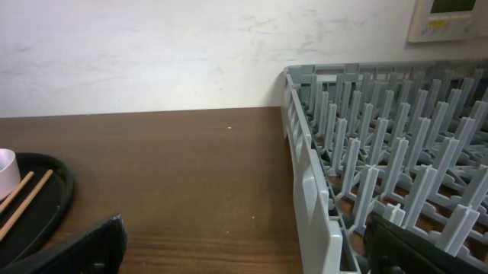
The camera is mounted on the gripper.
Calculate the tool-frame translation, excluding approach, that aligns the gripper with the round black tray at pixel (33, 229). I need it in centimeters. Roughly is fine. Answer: Left: 27 cm, down: 17 cm.
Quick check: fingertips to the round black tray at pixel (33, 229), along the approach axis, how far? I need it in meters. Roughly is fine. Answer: 0.16 m.
